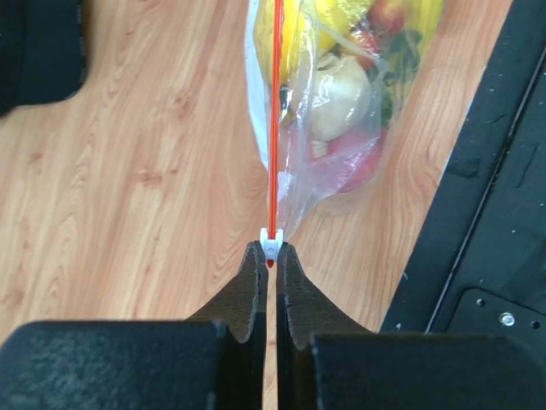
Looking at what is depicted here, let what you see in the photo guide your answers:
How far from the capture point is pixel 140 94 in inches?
16.61

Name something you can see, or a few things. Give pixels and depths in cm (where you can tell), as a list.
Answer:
- small white slider (272, 245): 14.0 cm
- zipper (276, 111)

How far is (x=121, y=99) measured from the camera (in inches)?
16.94

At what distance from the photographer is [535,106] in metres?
0.293

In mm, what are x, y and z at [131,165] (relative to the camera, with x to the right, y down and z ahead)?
(-162, -45, 424)

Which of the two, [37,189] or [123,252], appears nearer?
[123,252]

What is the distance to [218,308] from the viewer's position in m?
0.086

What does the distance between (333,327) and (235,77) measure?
347 millimetres

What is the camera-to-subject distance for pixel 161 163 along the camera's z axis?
0.411 m

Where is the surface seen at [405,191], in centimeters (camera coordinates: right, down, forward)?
(11.7, -1.2, 32.6)

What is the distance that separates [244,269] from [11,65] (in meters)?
0.476

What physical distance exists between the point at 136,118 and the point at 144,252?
0.153 metres

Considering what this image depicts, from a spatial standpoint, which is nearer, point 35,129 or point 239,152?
point 239,152

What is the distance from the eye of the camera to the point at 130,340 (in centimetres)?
3.3

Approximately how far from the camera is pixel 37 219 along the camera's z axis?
0.473m

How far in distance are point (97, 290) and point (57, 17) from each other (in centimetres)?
32.1

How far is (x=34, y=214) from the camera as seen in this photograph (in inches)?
18.68

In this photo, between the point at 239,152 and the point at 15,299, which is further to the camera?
the point at 15,299
